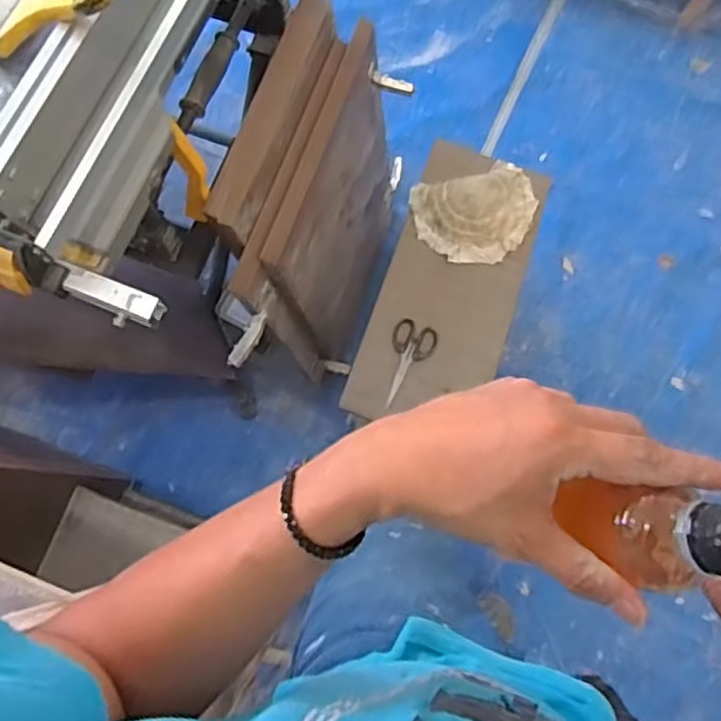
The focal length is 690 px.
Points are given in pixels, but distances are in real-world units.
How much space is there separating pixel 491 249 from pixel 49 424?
3.187ft

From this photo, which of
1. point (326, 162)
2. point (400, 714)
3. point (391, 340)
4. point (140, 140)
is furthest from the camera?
point (391, 340)

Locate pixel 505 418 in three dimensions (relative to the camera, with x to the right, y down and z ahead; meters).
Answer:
(0.071, 0.025, 0.359)

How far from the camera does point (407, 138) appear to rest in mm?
1556

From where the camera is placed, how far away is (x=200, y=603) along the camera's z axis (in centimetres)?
38.9

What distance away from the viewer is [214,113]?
1054 mm

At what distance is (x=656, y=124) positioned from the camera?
1608mm

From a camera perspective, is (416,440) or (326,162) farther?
(326,162)

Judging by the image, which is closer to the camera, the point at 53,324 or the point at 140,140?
the point at 140,140

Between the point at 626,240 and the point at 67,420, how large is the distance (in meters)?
1.281

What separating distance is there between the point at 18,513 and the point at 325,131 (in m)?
0.717

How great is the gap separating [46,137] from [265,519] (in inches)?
16.52

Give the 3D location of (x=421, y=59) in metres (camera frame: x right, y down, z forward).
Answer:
(0.151, -0.754, 1.606)

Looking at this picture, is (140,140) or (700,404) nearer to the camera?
(140,140)

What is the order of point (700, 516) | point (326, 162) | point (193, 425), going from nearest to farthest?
point (700, 516) → point (326, 162) → point (193, 425)

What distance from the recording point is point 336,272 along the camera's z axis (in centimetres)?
119.8

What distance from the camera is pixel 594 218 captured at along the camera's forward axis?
1.568 metres

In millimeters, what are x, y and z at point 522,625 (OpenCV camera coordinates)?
(298, 472, 1416)

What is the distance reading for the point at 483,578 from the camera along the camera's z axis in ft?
4.651

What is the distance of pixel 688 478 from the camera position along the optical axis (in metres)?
0.350

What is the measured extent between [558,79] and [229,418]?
3.635 feet

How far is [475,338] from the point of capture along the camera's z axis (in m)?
1.048

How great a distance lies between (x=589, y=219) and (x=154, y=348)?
1.015m
